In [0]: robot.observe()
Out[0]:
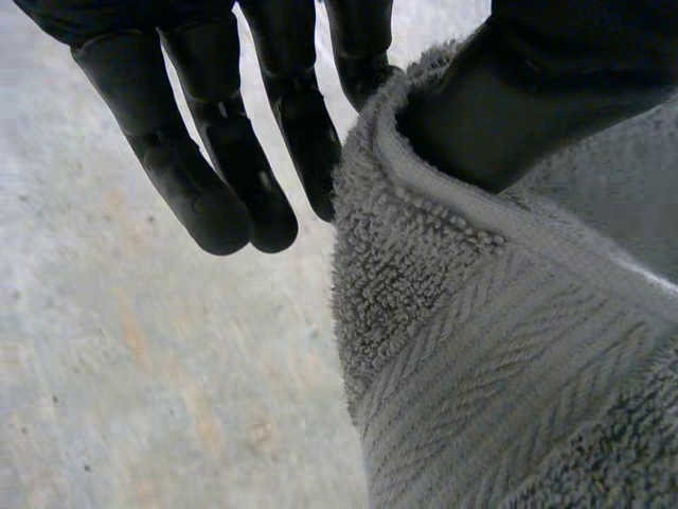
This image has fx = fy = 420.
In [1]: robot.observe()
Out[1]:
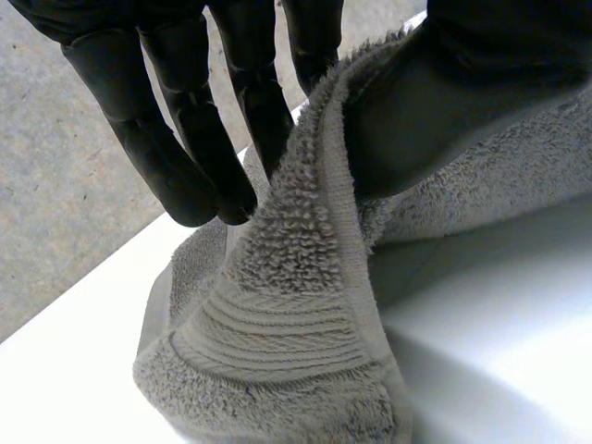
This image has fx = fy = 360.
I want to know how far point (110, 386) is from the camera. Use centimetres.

28.7

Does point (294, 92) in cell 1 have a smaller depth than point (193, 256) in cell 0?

No.

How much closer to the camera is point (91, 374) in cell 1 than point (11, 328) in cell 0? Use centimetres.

21.0

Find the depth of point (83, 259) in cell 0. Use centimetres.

56.8

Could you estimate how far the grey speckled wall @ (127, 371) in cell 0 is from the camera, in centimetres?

52.4

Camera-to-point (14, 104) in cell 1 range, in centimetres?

52.2

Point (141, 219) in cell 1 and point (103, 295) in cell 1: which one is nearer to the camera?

point (103, 295) in cell 1

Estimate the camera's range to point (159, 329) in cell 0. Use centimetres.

54.5

